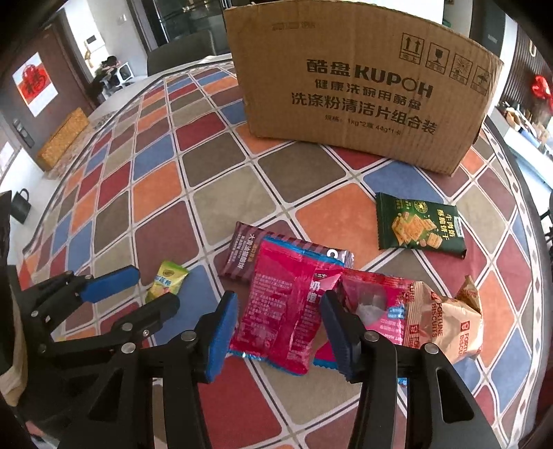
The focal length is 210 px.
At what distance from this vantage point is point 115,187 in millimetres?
230

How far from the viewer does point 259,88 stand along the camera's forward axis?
157 millimetres

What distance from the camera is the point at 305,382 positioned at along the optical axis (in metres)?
0.115

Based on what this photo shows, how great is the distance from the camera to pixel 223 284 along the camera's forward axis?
0.501ft

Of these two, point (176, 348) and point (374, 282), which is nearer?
point (176, 348)

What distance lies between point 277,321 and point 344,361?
5.6 centimetres

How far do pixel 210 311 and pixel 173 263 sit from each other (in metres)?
0.051

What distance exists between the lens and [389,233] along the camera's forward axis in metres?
0.150

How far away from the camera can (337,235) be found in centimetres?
16.0

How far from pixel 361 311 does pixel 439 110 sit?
0.551 ft

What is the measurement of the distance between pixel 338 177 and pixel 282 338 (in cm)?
14.4

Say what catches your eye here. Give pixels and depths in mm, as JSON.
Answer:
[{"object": "open cardboard box", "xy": [363, 86], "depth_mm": 127}, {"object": "brown packet", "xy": [241, 251], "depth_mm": 151}, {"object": "dark green cracker packet", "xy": [418, 226], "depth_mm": 143}, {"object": "red snack bag", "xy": [284, 304], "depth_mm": 121}]

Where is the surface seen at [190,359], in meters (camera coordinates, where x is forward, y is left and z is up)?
(0.065, 0.033, -0.045)

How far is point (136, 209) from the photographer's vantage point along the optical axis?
7.94 inches

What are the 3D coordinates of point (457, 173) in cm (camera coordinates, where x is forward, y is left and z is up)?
(17.6, -20.8, 7.6)

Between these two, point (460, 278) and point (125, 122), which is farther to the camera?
point (125, 122)

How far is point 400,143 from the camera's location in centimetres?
16.3
